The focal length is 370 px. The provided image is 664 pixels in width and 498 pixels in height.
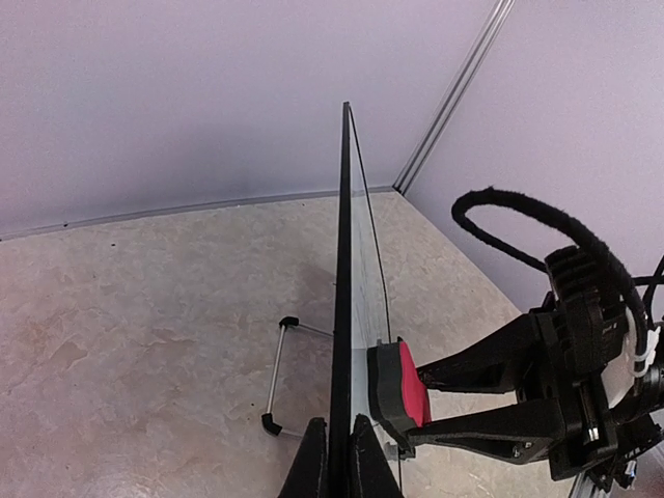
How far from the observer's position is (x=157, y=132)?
450 mm

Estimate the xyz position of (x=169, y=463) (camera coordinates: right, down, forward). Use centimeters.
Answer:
(-14.8, 19.4, 27.1)

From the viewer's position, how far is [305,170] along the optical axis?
2.305 ft

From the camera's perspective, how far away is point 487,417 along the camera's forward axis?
0.16 metres

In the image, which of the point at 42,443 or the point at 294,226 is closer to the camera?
the point at 42,443

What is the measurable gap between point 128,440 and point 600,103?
93.1 centimetres

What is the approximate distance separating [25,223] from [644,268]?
108.7cm

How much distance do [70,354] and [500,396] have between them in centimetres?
58.2

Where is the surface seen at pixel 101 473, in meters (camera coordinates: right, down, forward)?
(-0.202, 0.195, 0.232)

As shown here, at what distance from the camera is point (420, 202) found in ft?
3.14

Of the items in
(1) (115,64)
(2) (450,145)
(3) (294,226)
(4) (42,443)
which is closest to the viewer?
(4) (42,443)

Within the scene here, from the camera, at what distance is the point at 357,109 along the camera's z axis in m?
0.67

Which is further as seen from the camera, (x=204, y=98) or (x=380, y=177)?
(x=380, y=177)

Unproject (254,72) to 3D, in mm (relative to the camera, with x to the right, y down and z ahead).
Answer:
(-113, -257, 480)

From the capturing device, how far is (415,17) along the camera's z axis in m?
0.57

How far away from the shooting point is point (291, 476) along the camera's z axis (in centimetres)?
6.5

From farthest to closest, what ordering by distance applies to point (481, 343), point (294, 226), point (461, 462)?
point (294, 226)
point (461, 462)
point (481, 343)

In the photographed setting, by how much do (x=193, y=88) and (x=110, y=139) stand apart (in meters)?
0.13

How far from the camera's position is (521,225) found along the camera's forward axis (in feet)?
2.49

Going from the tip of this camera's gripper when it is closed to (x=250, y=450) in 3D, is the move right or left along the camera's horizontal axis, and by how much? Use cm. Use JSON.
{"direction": "left", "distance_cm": 8.1}

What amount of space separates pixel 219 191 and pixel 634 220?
809 mm

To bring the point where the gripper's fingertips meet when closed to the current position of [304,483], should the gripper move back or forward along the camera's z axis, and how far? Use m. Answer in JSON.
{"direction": "back", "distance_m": 0.031}

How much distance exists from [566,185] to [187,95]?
0.74 metres

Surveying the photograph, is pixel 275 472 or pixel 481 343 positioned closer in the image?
pixel 481 343

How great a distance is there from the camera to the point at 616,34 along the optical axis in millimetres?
502

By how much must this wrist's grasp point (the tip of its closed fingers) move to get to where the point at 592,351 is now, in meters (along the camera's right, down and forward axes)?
(0.118, -0.004, 0.041)

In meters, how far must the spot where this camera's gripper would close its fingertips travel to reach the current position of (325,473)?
0.02
